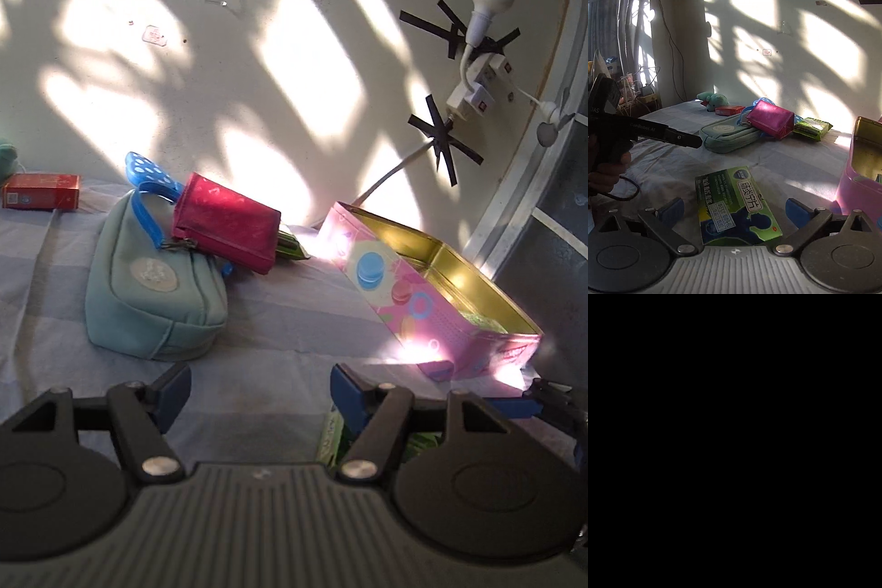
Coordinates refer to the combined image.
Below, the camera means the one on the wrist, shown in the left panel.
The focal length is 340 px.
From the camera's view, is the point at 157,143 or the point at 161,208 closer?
the point at 161,208

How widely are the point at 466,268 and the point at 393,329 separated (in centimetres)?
33.9

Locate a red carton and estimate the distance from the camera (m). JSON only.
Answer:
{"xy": [41, 197], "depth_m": 0.257}

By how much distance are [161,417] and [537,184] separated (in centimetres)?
84.6

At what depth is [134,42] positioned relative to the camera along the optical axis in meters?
0.299

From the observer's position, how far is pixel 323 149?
486mm

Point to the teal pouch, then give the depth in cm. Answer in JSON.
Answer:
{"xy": [151, 289], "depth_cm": 19.4}

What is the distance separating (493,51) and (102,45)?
0.611 meters

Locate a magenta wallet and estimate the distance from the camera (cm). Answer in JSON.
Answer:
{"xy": [223, 221], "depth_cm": 29.2}

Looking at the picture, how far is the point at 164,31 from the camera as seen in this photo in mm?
304

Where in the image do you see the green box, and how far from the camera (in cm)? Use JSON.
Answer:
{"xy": [330, 436], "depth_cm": 20.0}

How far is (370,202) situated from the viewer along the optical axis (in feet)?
1.898

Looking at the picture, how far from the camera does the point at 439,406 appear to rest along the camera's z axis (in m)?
0.092

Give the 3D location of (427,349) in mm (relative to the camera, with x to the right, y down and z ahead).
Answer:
(137, 56, 322)

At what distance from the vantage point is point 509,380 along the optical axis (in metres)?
0.401

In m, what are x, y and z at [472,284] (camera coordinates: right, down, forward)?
(0.343, -0.016, 0.582)

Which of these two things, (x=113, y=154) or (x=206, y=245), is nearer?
(x=206, y=245)

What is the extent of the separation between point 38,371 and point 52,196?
21.0cm

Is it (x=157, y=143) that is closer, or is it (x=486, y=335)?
(x=486, y=335)

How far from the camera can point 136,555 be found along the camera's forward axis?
35 millimetres

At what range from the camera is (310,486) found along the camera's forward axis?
56 millimetres
